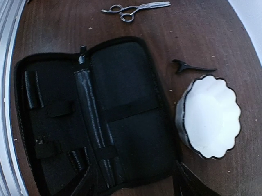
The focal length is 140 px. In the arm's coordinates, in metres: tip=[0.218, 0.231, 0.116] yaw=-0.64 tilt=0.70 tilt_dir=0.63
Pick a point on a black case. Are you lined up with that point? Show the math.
Black case: at (102, 118)
Spot straight below the gripper: (118, 152)
Gap right in the image ≈ -0.022 m
Gap up in the image ≈ 0.048 m
Image right, in the arm's axes = (cos(yaw), sin(yaw)) = (cos(-0.64), sin(-0.64)) = (0.802, -0.597)
Image up, in the arm's axes = (-sin(yaw), cos(yaw)) = (0.597, 0.802)
Move = gap right · image right + gap up · image up = -0.022 · (0.802, -0.597) + 0.048 · (0.597, 0.802) = (0.011, 0.052) m
New position = tip + move = (0.218, 0.231) + (0.011, 0.052) = (0.229, 0.283) m
Distance to move = √(0.011² + 0.052²) = 0.053 m
Lined up (within 0.02 m)? 0.053 ≥ 0.02, so no
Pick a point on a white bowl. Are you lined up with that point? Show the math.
White bowl: at (211, 116)
Spot straight below the gripper: (118, 152)
Gap right in the image ≈ 0.168 m
Gap up in the image ≈ 0.049 m
Image right, in the arm's axes = (cos(yaw), sin(yaw)) = (cos(-0.64), sin(-0.64)) = (0.802, -0.597)
Image up, in the arm's axes = (-sin(yaw), cos(yaw)) = (0.597, 0.802)
Move = gap right · image right + gap up · image up = 0.168 · (0.802, -0.597) + 0.049 · (0.597, 0.802) = (0.164, -0.061) m
New position = tip + move = (0.218, 0.231) + (0.164, -0.061) = (0.382, 0.170) m
Distance to move = √(0.164² + (-0.061)²) = 0.175 m
Lined up (within 0.02 m)? 0.175 ≥ 0.02, so no
